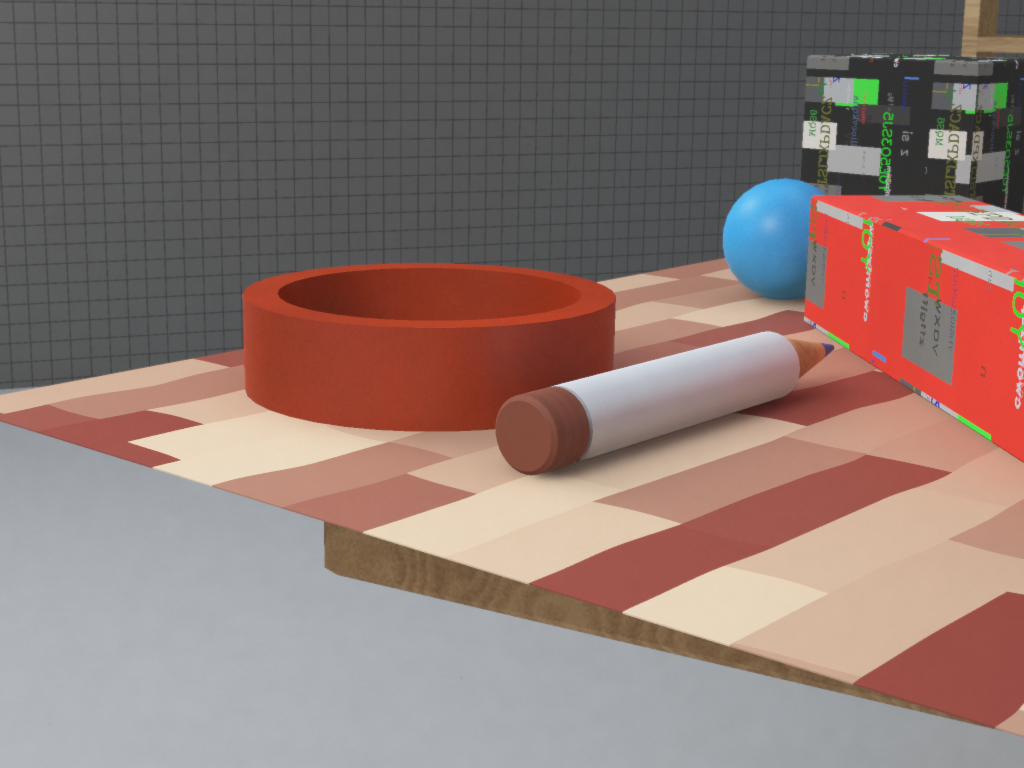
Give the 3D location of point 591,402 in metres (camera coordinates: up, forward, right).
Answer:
(-0.004, 0.344, 0.017)

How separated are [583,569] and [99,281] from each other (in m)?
2.897

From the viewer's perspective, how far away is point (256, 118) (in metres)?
3.113

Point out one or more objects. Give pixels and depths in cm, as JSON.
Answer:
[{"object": "ball", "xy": [771, 238], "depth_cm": 52.7}]

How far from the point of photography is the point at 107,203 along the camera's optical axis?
304.1 cm

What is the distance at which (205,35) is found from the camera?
304.4 cm

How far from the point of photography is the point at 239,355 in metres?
0.450

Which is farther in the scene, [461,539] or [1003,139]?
[1003,139]

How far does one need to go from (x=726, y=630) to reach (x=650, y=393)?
10.7cm

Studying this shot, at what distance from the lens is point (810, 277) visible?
19.77 inches

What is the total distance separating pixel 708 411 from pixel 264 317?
10.6cm

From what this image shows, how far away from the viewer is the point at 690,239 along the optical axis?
3.529m

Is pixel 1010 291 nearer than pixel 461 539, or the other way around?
pixel 461 539

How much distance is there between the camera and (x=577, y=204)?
3409 millimetres

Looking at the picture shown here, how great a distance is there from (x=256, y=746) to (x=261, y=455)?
51.81 inches

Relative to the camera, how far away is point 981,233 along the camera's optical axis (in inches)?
16.57

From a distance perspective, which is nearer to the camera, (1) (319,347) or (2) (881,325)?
(1) (319,347)

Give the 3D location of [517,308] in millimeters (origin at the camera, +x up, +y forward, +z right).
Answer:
(20, 446, 1)
